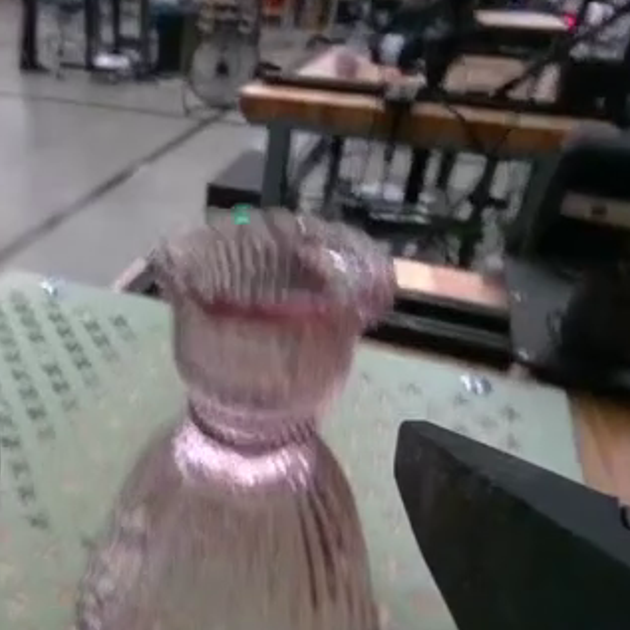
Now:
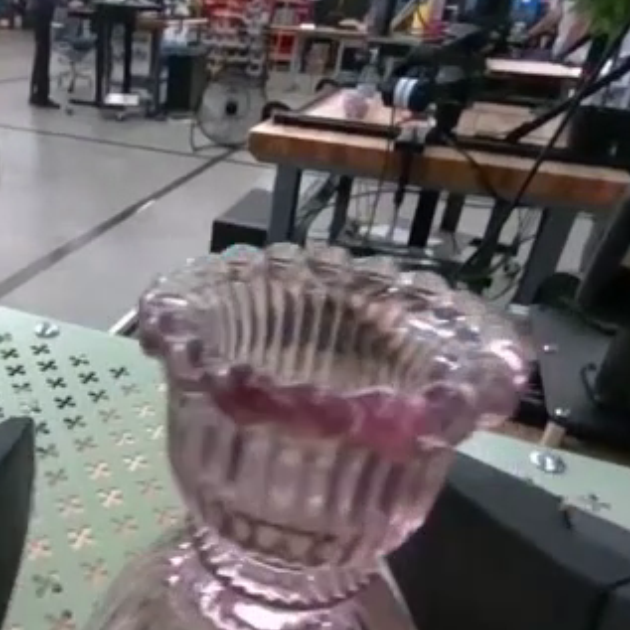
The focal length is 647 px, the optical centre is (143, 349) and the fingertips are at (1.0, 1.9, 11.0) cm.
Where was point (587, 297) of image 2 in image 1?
[532, 244]
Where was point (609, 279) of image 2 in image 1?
[548, 226]
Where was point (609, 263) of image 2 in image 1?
[548, 211]
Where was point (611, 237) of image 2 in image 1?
[550, 188]
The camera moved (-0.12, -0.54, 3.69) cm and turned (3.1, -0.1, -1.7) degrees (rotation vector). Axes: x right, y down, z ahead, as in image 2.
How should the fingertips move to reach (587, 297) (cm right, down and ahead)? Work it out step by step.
In image 1: (532, 244)
Lens distortion: small
Without the rotation = (532, 244) rotated by (-3.1, 0.1, 1.7) degrees = (533, 291)
Parallax in x = 533 − 587 = -54 px
Pixels from centre = 533 − 143 = 390 px
Depth = (focal length × move right − pixels from centre × move ahead) ÷ parallax = (647 × (-0.12) − 390 × 3.69) ÷ (-54) = (-77.64 − 1439.1) ÷ (-54) = -1516.74 ÷ (-54) = 28.1 cm
Right of the camera ≈ 19.5 cm
Down from the camera ≈ -2.3 cm
From the fingertips = (right, down, depth) − fingertips = (19.5, -2.3, 28.1) − (1.0, 1.9, 11.0) = (18.5, -4.2, 17.1) cm
Would closing now pinch that exact spot? no
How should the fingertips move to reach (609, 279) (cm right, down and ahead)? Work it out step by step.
In image 1: (548, 226)
Lens distortion: small
Without the rotation = (548, 226) rotated by (-3.1, 0.1, 1.7) degrees = (549, 274)
Parallax in x = 549 − 609 = -60 px
Pixels from centre = 549 − 143 = 406 px
Depth = (focal length × move right − pixels from centre × move ahead) ÷ parallax = (647 × (-0.12) − 406 × 3.69) ÷ (-60) = (-77.64 − 1498.14) ÷ (-60) = -1575.78 ÷ (-60) = 26.3 cm
Right of the camera ≈ 19.2 cm
Down from the camera ≈ -2.9 cm
From the fingertips = (right, down, depth) − fingertips = (19.2, -2.9, 26.3) − (1.0, 1.9, 11.0) = (18.2, -4.8, 15.3) cm
Would closing now pinch that exact spot? no
